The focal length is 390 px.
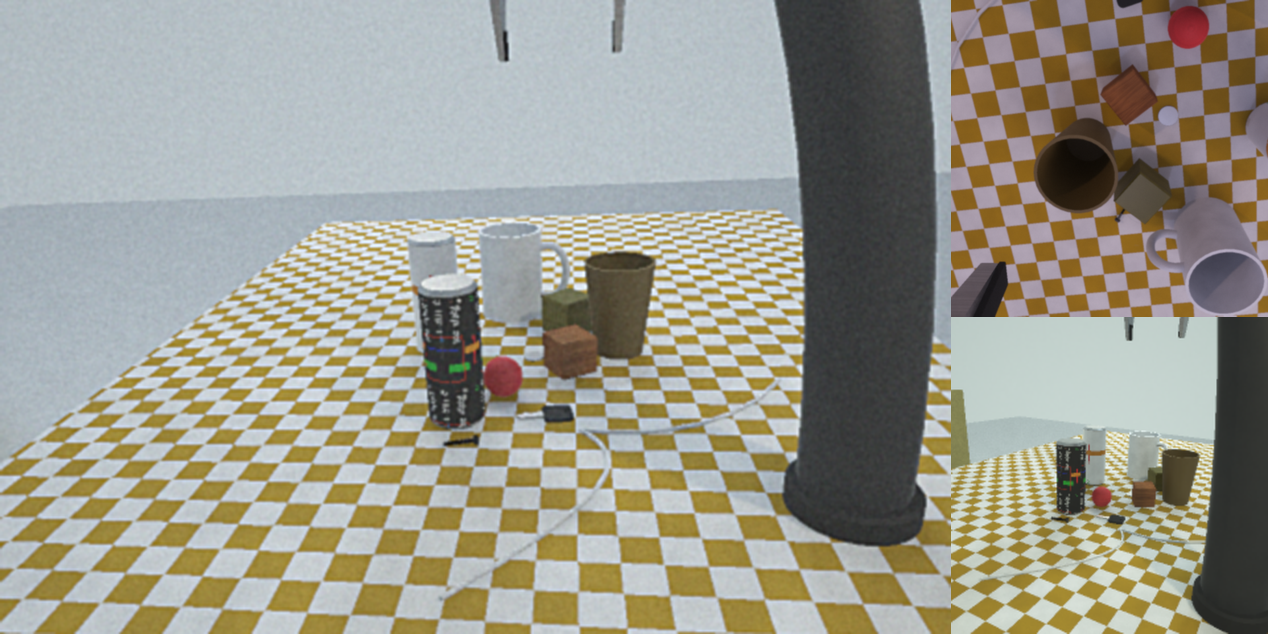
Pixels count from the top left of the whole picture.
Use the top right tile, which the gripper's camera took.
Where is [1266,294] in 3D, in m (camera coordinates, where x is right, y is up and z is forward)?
(0.205, -0.178, 0.505)

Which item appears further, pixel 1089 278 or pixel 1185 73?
pixel 1089 278

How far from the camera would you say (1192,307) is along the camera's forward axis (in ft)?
1.701

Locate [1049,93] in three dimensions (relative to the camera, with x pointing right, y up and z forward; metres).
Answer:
(-0.065, 0.071, 0.428)

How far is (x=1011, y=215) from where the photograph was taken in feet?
1.586

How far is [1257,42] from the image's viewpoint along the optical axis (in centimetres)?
39.8

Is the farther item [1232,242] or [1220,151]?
[1220,151]

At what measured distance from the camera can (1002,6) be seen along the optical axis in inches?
15.72

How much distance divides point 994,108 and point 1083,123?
11.1cm

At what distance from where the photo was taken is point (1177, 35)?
36.8 cm

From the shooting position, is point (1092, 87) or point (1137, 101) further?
point (1092, 87)

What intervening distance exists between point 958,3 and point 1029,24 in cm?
7.5

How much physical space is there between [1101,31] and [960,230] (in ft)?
0.987

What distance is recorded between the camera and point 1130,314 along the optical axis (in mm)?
528

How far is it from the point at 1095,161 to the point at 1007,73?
13.5 cm

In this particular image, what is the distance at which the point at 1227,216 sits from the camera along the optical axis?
1.386 ft

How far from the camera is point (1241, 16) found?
0.390m
